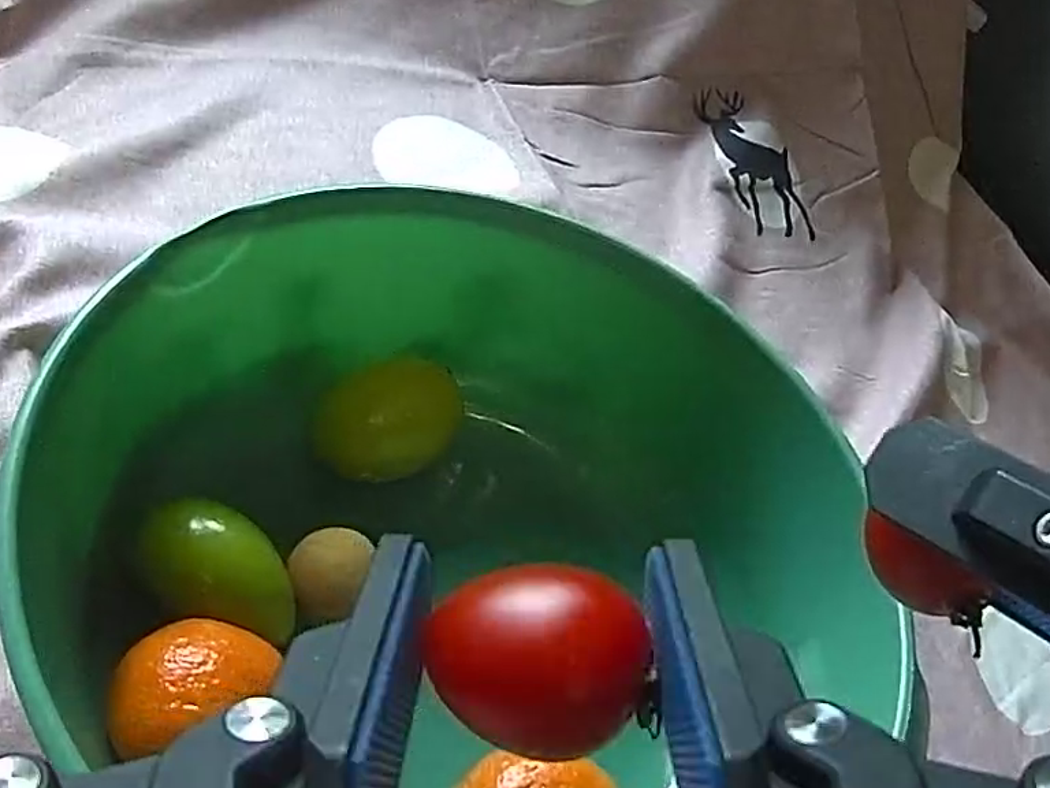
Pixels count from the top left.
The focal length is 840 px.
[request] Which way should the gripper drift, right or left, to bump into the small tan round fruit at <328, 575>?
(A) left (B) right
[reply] A
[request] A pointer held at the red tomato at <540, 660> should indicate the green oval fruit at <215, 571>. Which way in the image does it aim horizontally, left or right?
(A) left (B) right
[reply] A
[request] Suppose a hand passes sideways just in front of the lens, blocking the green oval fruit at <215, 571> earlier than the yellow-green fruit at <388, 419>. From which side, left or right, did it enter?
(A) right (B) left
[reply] B
